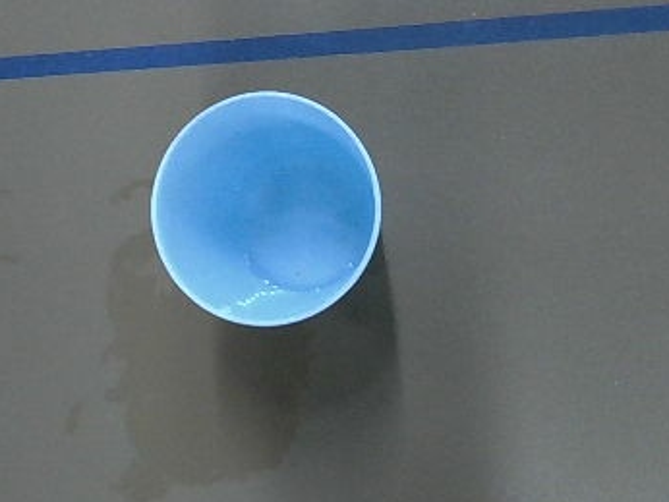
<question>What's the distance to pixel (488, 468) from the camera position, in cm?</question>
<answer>About 35.9 centimeters.</answer>
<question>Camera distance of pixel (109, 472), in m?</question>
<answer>About 0.384 meters.</answer>
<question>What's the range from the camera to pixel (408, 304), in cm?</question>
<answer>About 36.3 centimeters.</answer>
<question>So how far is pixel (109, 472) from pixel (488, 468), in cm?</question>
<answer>About 16.0 centimeters.</answer>
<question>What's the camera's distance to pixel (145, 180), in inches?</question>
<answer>About 15.0 inches.</answer>
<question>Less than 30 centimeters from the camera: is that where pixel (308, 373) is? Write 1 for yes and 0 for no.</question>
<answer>0</answer>
